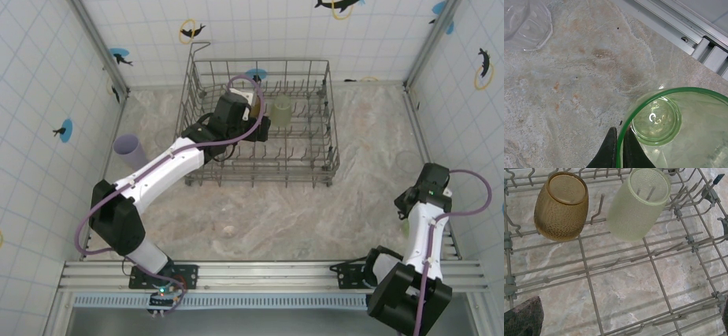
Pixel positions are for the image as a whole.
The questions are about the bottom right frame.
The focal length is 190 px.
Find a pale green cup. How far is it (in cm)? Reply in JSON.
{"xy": [639, 201], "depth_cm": 23.1}
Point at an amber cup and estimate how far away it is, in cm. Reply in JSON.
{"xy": [562, 206], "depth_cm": 22.0}
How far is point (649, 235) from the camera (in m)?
0.386
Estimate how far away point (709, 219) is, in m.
0.436
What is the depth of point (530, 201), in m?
0.372
